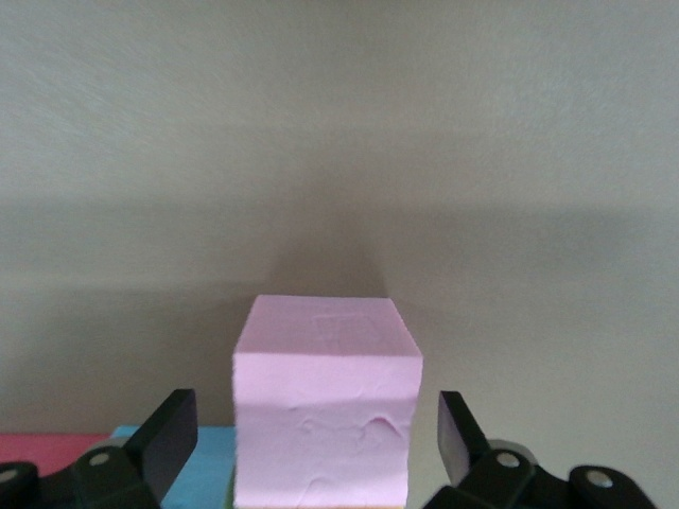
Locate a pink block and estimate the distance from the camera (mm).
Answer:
(324, 407), 124 mm

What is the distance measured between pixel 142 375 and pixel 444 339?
14.2 cm

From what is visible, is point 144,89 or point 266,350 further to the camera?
point 144,89

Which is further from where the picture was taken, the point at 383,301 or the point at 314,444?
the point at 383,301

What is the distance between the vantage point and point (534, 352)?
20.1 cm

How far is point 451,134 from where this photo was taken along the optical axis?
0.173 m

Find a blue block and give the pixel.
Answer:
(207, 467)

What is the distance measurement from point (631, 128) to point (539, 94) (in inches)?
1.79

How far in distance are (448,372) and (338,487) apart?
8.9cm

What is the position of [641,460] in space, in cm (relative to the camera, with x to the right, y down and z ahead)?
(16.1, 10.9, 22.0)

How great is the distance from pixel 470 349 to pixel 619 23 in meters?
0.152

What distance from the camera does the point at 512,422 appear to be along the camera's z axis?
20.9cm

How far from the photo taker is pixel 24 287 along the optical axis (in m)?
0.176

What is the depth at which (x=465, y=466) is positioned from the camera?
116 mm

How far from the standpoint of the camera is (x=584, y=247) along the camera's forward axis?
18.9 cm

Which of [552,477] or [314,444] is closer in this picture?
[552,477]

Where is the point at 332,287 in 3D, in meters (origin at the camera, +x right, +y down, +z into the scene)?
(-0.005, 0.013, 0.186)

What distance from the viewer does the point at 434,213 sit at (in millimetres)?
181

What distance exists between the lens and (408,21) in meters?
0.162
